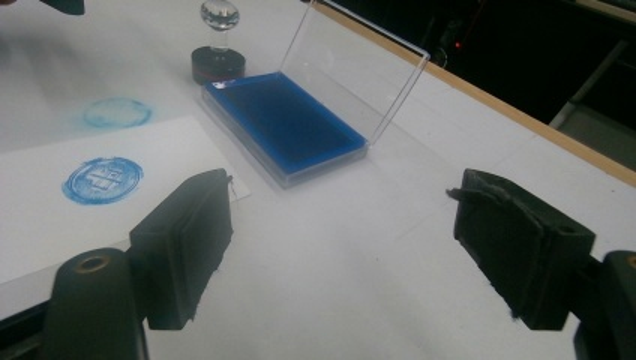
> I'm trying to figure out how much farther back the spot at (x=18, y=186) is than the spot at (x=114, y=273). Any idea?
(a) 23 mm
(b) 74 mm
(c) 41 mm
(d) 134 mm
d
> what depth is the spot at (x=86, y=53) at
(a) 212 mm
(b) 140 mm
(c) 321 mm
c
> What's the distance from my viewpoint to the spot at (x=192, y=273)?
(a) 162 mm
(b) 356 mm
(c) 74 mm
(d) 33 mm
c
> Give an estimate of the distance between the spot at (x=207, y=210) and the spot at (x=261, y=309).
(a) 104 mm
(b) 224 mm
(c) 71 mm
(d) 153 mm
a
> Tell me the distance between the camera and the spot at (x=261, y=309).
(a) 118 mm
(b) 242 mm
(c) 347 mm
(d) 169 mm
d
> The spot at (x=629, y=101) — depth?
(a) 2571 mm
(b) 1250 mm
b
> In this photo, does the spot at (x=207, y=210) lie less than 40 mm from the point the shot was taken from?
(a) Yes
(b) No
b
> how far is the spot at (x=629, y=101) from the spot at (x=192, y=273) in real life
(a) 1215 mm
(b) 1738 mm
b
